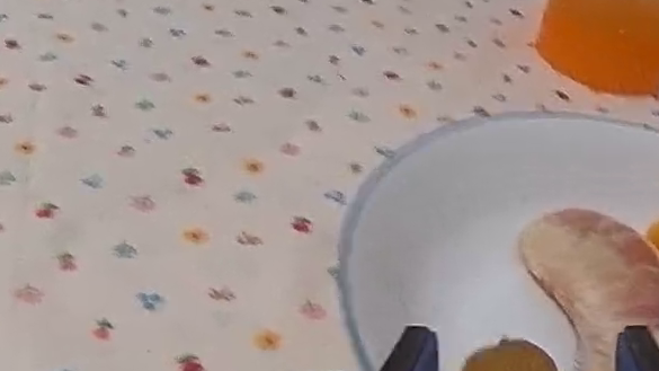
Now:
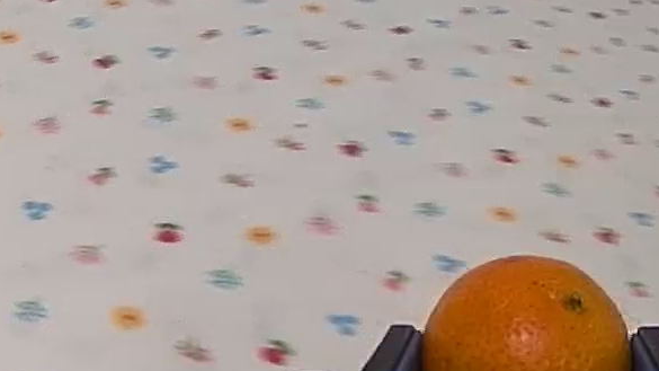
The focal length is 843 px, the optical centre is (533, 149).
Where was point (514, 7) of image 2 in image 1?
out of view
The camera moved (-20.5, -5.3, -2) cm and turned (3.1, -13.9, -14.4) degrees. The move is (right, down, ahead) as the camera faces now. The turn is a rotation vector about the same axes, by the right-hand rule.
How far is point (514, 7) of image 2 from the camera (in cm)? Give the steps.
Same point in image 1: out of view, so can't triangulate
Estimated depth ≈ 39.2 cm
